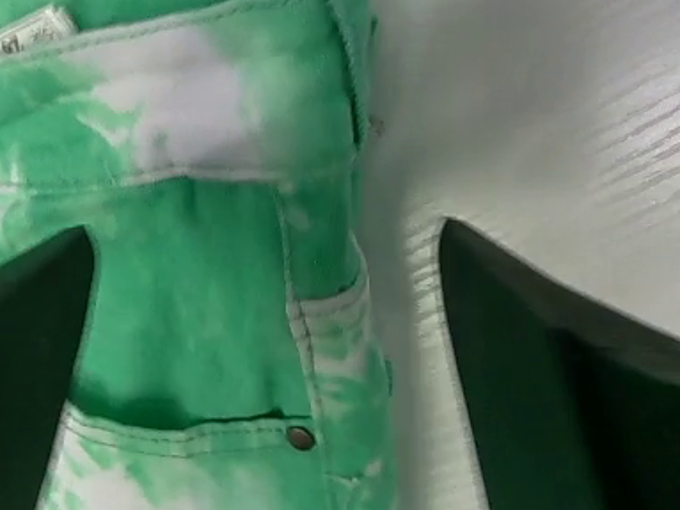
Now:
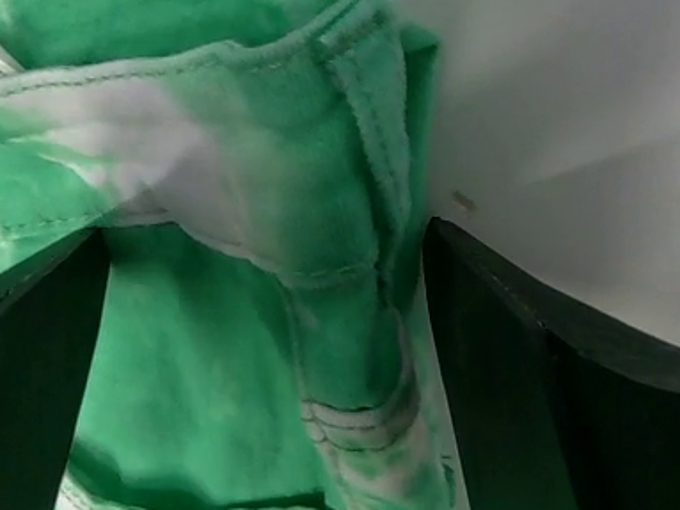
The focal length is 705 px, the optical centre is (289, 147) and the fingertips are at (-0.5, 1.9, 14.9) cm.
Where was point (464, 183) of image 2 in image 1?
[377, 109]
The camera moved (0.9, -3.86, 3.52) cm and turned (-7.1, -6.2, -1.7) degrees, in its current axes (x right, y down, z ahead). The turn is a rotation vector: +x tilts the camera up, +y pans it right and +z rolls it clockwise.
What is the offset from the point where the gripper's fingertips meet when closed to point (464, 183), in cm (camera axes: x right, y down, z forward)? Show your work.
In image 1: (377, 109)
Lens distortion: small
With the camera's turn undone = (377, 109) rotated by (7.1, 6.2, 1.7) degrees = (460, 23)
Parallax in y = 23 - 183 = -160 px
Pixels from centre = 23 - 147 = -124 px
Depth = (focal length * move down - pixels from centre * move ahead) / parallax = (705 * (-3.86) - (-124) * 3.52) / (-160) = (-2721.3 - (-436.48)) / (-160) = -2284.82 / (-160) = 14.3 cm
Right of the camera = (x - centre x) * depth / focal length = (464 - 289) * 14.3 / 705 = 3.5 cm
Down from the camera = (y - centre y) * depth / focal length = (183 - 147) * 14.3 / 705 = 0.7 cm
Offset = (right, down, depth) - fingertips = (3.5, 0.7, 14.3) - (-0.5, 1.9, 14.9) = (4.0, -1.2, -0.6) cm
Would the fingertips close on that exact spot? maybe
